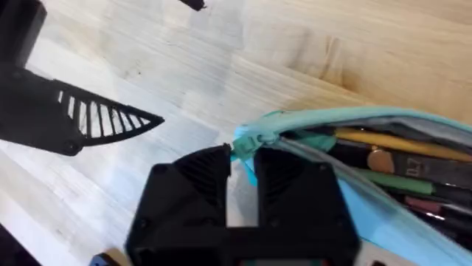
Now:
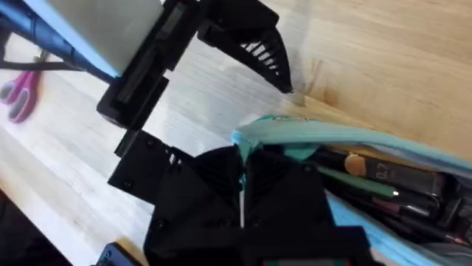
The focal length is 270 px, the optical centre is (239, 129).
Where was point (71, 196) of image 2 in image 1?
[52, 202]
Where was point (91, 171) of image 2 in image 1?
[76, 174]
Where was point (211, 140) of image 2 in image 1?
[211, 134]
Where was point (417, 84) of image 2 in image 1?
[451, 62]
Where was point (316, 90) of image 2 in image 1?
[332, 73]
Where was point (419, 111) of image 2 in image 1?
[455, 94]
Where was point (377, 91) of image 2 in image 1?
[404, 72]
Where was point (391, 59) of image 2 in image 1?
[419, 34]
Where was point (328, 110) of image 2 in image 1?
[347, 95]
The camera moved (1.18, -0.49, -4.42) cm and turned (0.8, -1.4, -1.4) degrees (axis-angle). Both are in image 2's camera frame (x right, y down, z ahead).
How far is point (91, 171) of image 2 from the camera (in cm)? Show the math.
Match in image 1: (76, 174)
Lens distortion: small
Corrected for the turn = (76, 174) rotated by (-0.8, 1.4, 1.4) degrees = (83, 173)
Parallax in x = 83 − 91 = -8 px, too small to triangulate
Depth by eye ≈ 40.9 cm
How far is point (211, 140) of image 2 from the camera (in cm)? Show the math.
Match in image 1: (211, 134)
Lens distortion: small
Corrected for the turn = (211, 134) rotated by (-0.8, 1.4, 1.4) degrees = (217, 137)
Parallax in x = 217 − 211 = 6 px, too small to triangulate
Depth by eye ≈ 35.0 cm
